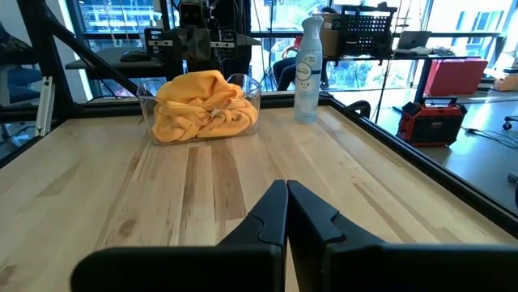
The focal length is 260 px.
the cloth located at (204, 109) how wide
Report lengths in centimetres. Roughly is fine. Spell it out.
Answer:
Thirteen centimetres
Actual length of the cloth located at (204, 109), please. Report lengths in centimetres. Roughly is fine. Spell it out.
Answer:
Eighteen centimetres
